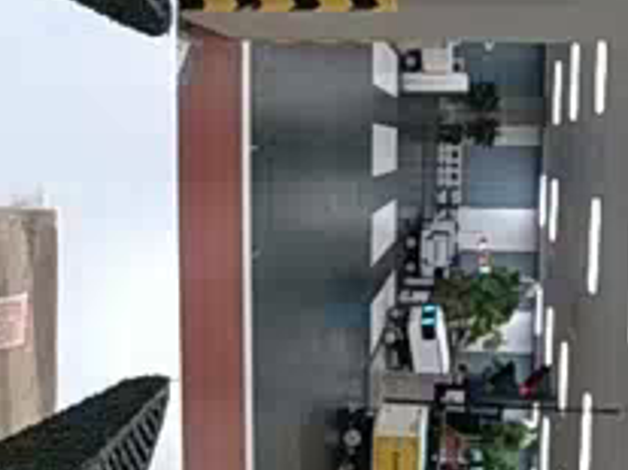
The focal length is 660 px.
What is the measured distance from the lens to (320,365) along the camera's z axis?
15.901 feet

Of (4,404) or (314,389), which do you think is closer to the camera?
(4,404)

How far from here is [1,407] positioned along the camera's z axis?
1.318 ft

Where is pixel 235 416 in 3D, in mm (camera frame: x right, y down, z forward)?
(-354, 857, 3262)

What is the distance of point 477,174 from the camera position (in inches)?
389.31

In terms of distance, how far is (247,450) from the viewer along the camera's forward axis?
11.232 ft

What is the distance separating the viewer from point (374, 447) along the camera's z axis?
5.40 m

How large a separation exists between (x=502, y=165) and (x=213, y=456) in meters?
7.79

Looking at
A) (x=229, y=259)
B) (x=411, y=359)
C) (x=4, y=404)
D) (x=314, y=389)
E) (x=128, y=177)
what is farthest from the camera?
(x=411, y=359)

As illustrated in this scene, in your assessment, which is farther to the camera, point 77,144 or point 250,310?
point 250,310

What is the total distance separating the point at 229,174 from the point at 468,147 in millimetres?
7455

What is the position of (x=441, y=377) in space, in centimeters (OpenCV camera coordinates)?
(135.3, 150.5, 688.7)

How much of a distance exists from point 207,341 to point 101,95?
249.1 centimetres

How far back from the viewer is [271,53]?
3.55 metres

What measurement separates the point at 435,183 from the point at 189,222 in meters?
7.80

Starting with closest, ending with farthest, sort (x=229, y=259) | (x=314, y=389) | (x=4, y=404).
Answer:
(x=4, y=404) < (x=229, y=259) < (x=314, y=389)

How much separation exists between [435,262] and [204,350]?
7096 millimetres

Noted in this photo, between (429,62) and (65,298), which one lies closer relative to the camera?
(65,298)

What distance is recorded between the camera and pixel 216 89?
2854 mm

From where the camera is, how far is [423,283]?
9499 mm

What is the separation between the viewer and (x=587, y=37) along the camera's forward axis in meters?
2.48

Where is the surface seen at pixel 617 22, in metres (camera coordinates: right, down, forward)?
(1.066, -0.753, 2.144)

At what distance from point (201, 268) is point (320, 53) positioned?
2.28m
